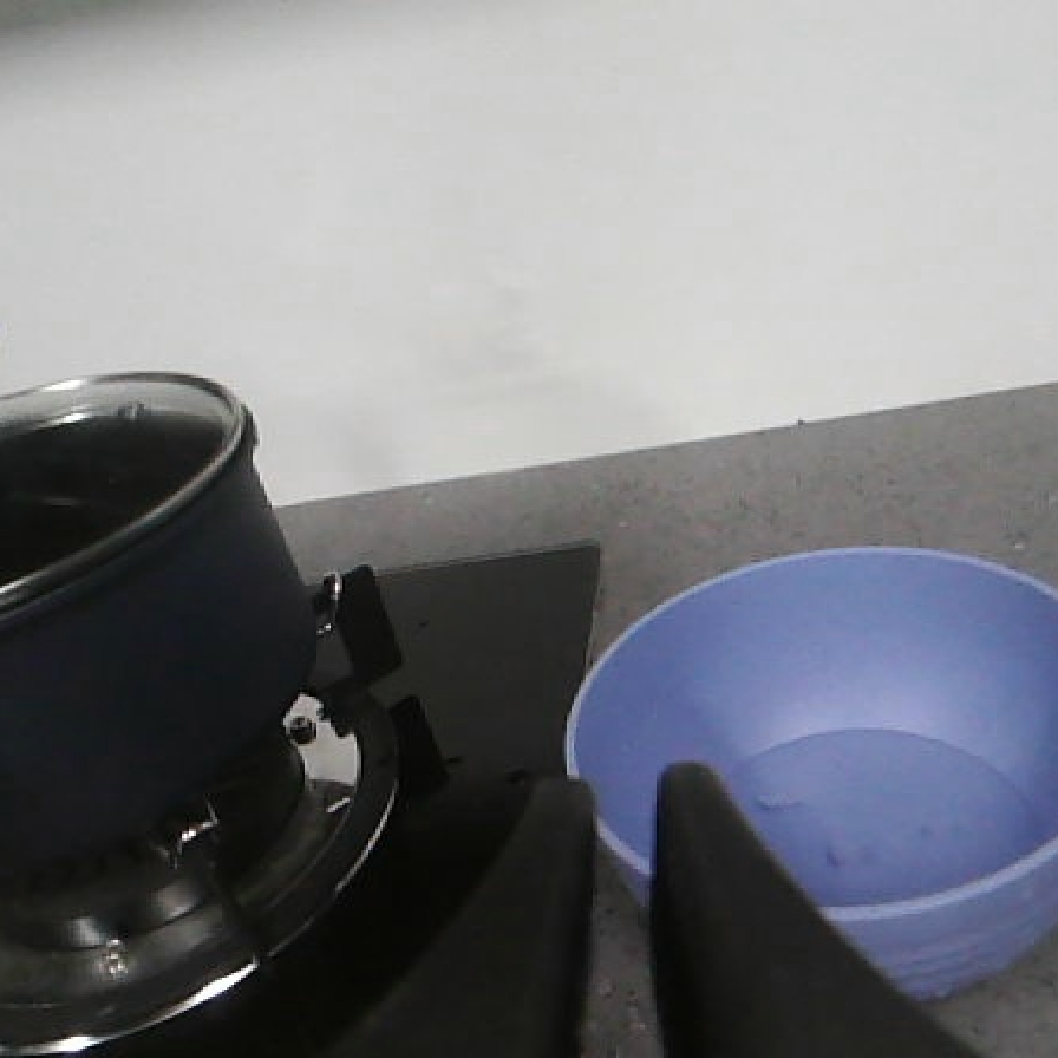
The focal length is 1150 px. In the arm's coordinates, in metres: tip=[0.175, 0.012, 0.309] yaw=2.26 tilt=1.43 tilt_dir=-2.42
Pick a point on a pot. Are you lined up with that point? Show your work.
Pot: at (90, 615)
Where the gripper would land if it went straight down: below the image
Error right in the image ≈ -0.153 m
Error up in the image ≈ 0.171 m
Image right, in the arm's axes = (cos(yaw), sin(yaw)) = (cos(2.26), sin(2.26)) = (-0.636, 0.772)
Image up, in the arm's axes = (-sin(yaw), cos(yaw)) = (-0.772, -0.636)
Move = error right × image right + error up × image up = -0.153 × (-0.636, 0.772) + 0.171 × (-0.772, -0.636) = (-0.035, -0.227) m
New position = tip + move = (0.175, 0.012) + (-0.035, -0.227) = (0.140, -0.215) m
Distance to move = √((-0.035)² + (-0.227)²) = 0.230 m
Lined up (within 0.02 m)? 0.230 ≥ 0.02, so no
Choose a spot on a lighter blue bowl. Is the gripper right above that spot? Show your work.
Lighter blue bowl: at (919, 721)
Where the gripper would land if it went straight down: below the image
Error right in the image ≈ 0.062 m
Error up in the image ≈ 0.216 m
Image right, in the arm's axes = (cos(yaw), sin(yaw)) = (cos(2.26), sin(2.26)) = (-0.636, 0.772)
Image up, in the arm's axes = (-sin(yaw), cos(yaw)) = (-0.772, -0.636)
Move = error right × image right + error up × image up = 0.062 × (-0.636, 0.772) + 0.216 × (-0.772, -0.636) = (-0.206, -0.090) m
New position = tip + move = (0.175, 0.012) + (-0.206, -0.090) = (-0.031, -0.078) m
Distance to move = √((-0.206)² + (-0.090)²) = 0.225 m
Lined up (within 0.02 m)? 0.225 ≥ 0.02, so no
